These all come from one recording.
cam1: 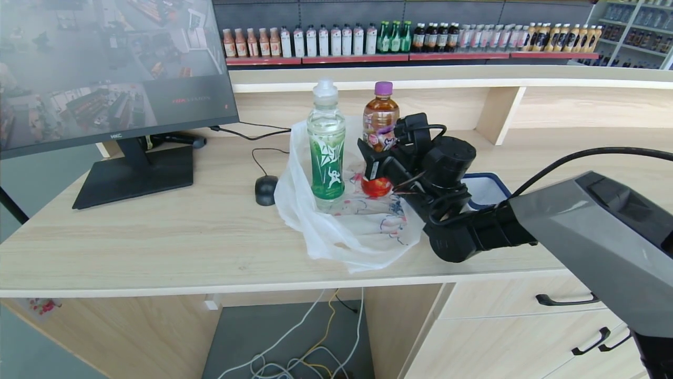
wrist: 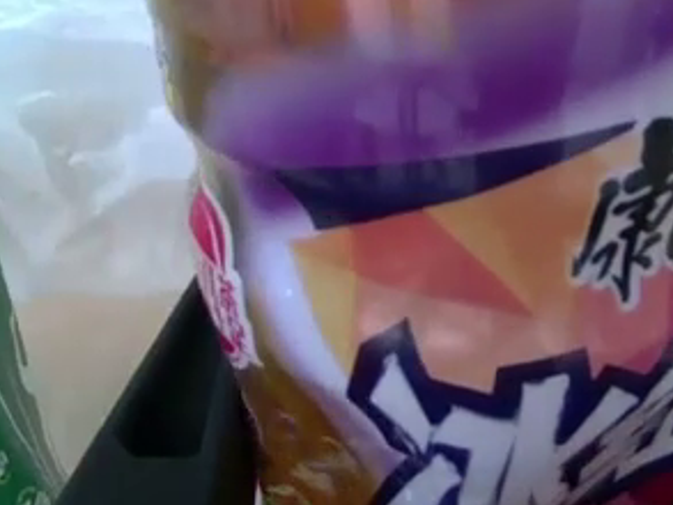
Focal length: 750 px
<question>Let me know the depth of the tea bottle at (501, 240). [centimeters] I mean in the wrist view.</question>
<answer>Roughly 5.9 centimetres</answer>
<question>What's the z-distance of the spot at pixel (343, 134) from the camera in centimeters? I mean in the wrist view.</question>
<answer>Roughly 5.7 centimetres</answer>
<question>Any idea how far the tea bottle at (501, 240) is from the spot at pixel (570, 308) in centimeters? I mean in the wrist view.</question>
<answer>Roughly 0.9 centimetres</answer>
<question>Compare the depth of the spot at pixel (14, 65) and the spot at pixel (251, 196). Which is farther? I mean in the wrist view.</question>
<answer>The spot at pixel (14, 65)</answer>
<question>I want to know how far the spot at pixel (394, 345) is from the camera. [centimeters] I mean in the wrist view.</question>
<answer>Roughly 6.5 centimetres</answer>
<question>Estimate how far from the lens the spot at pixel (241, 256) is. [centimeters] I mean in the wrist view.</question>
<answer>Roughly 6.9 centimetres</answer>
